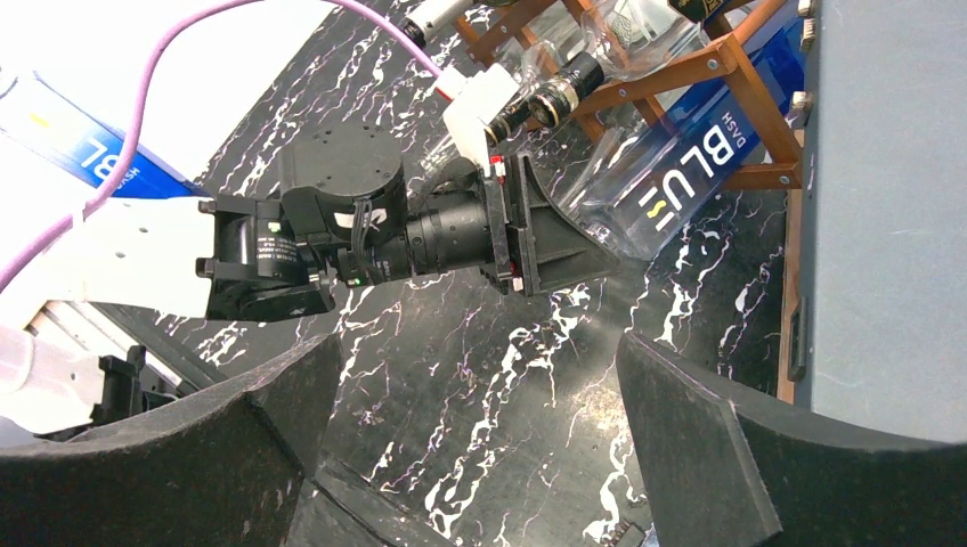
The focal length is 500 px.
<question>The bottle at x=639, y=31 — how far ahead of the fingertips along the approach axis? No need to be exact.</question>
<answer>The approach-axis offset between the TCP and the bottle at x=639, y=31 is 12 inches.</answer>
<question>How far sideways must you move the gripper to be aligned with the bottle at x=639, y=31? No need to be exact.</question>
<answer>To be in line with the bottle at x=639, y=31, the fingertips should slide 5 inches to the right.</answer>
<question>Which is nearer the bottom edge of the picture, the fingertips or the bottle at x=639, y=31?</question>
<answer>The fingertips are nearer the bottom of the picture than the bottle at x=639, y=31.</answer>
